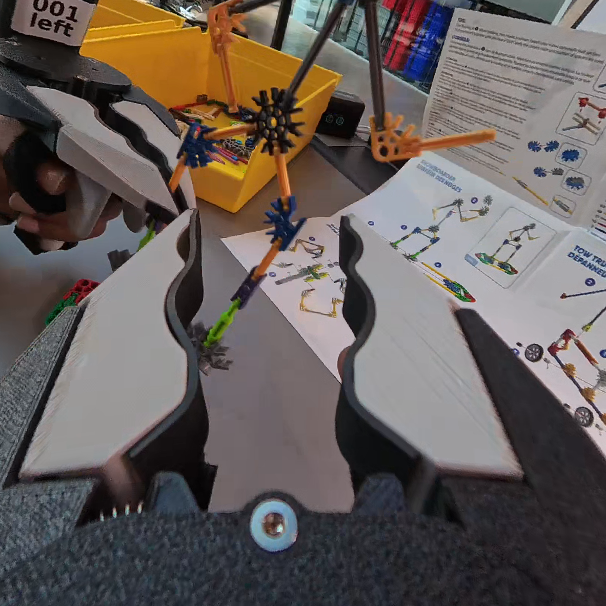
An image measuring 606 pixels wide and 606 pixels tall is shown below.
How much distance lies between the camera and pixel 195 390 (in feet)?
0.24

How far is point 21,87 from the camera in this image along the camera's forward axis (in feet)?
0.56

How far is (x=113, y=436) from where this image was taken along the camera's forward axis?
67 millimetres

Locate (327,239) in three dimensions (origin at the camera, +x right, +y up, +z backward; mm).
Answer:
(25, 69, -430)

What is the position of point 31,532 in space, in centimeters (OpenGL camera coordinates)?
(-3.6, -3.0, -5.6)

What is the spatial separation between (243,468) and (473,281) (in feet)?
0.96

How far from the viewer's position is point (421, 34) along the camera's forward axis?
4.27 m

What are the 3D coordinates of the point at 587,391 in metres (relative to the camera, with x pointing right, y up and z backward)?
(0.227, -0.068, -0.360)

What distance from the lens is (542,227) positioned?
39.1cm

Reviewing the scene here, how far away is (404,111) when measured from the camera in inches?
140.51

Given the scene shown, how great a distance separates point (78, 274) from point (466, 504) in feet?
1.01

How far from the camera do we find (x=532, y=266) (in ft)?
1.29

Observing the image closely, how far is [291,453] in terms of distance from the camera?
0.837 feet

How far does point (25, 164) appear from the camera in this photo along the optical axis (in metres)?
0.18
